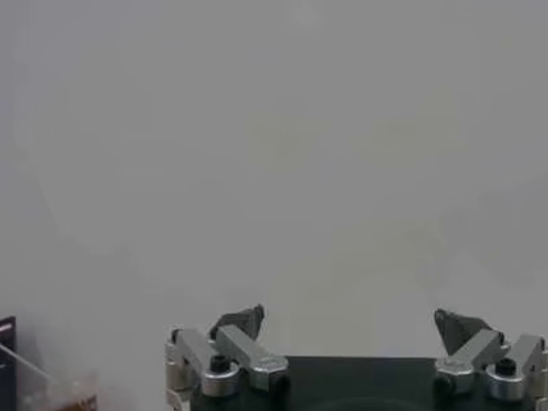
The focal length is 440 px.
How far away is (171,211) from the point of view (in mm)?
721

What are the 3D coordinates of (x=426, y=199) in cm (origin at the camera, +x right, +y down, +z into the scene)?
(22.8, -0.9, 62.7)

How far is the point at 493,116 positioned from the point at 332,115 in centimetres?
23.9

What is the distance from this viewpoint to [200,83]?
706 millimetres

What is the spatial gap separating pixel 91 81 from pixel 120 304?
36.5 cm

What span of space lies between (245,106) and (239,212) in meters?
0.166

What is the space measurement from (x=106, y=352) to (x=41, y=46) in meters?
0.508

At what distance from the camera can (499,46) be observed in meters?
0.606

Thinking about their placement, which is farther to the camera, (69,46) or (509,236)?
(69,46)

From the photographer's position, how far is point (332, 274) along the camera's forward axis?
0.657 metres

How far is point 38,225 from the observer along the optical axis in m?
0.777

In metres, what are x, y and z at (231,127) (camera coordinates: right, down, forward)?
(-0.064, -0.122, 0.696)

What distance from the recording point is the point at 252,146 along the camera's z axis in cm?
68.9

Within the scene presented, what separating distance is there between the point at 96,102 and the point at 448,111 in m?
0.557

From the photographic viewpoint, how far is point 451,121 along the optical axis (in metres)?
0.621

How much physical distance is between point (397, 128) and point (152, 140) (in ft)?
1.271

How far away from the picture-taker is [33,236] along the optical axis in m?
0.779

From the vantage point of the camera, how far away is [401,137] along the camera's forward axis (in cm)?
63.7

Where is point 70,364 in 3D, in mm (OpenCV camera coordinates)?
(-332, 262, 758)

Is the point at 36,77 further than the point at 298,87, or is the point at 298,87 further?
the point at 36,77

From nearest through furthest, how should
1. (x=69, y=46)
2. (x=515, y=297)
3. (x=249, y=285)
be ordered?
(x=515, y=297) < (x=249, y=285) < (x=69, y=46)

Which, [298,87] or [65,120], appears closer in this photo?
[298,87]

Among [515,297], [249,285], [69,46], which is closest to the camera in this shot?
[515,297]
